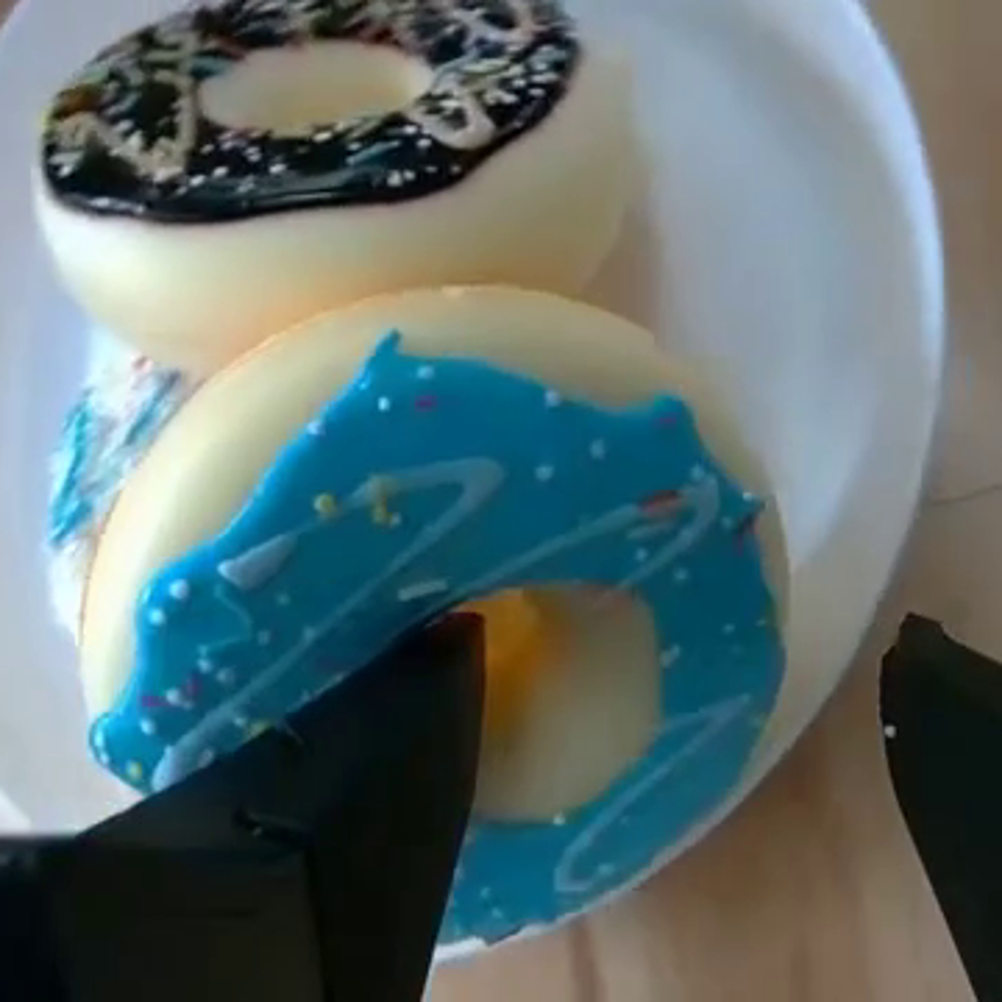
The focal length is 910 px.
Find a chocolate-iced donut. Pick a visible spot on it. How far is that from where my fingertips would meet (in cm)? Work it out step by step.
Where the fingertips would meet: pixel (700, 668), depth ~ 11.0 cm
Chocolate-iced donut: pixel (321, 140), depth ~ 10.0 cm
Ahead = object depth - fingertip depth = 10.0 - 11.0 = -1.0 cm
Right of the fingertips ~ -4.3 cm
Down from the fingertips ~ -6.0 cm
Distance = sqrt(ahead**2 + right**2 + down**2) = sqrt((-1.0)**2 + (-4.3)**2 + (-6.0)**2) = 7.4 cm
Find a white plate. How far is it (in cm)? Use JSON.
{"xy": [889, 307], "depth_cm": 13.6}
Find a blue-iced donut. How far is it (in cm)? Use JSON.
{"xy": [460, 569], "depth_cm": 8.9}
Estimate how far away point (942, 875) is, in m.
0.09
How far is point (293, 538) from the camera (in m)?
0.08
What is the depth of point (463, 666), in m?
0.09
